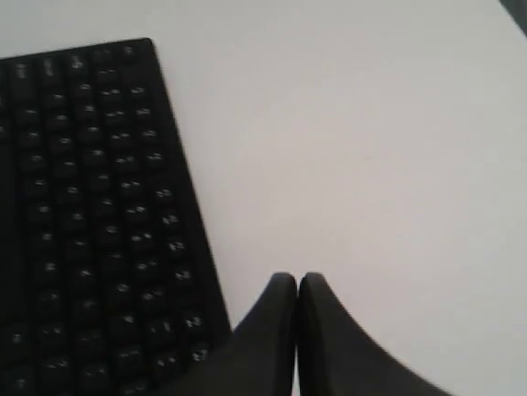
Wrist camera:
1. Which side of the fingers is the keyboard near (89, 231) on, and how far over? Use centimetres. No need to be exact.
The arm's lateral step to align the jaws with the keyboard near (89, 231) is 13cm to the left.
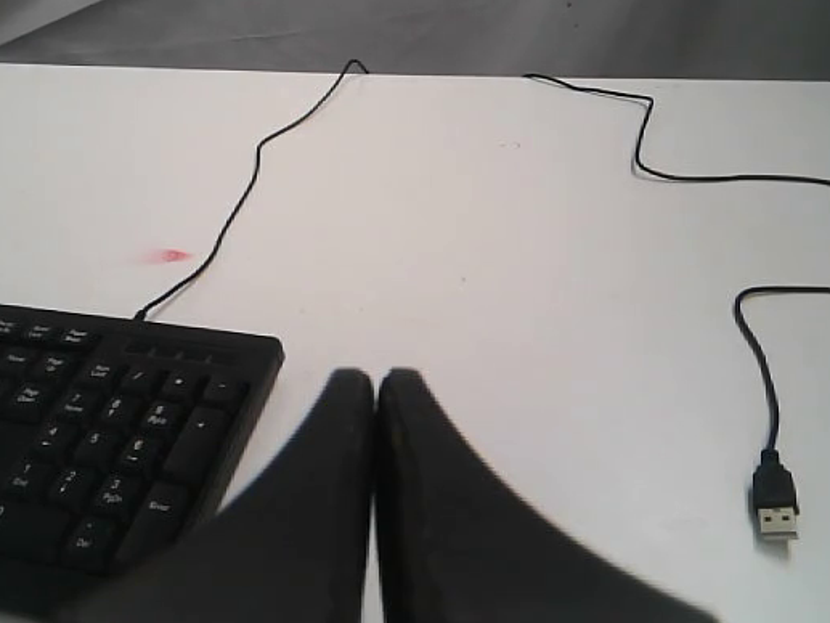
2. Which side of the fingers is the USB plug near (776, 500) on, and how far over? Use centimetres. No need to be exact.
The arm's lateral step to align the jaws with the USB plug near (776, 500) is 16cm to the right.
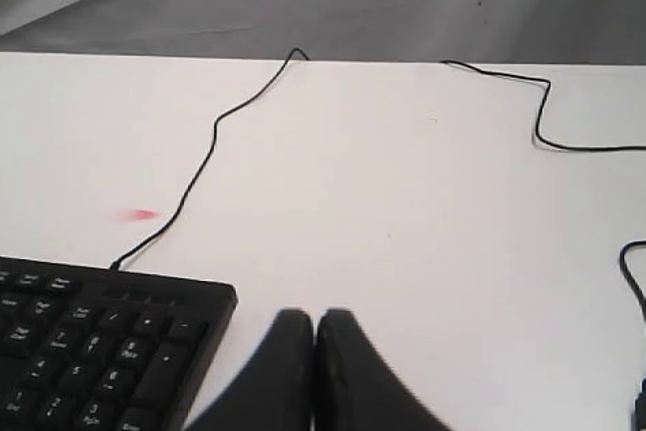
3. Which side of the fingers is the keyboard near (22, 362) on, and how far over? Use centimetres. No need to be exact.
The arm's lateral step to align the jaws with the keyboard near (22, 362) is 14cm to the left.
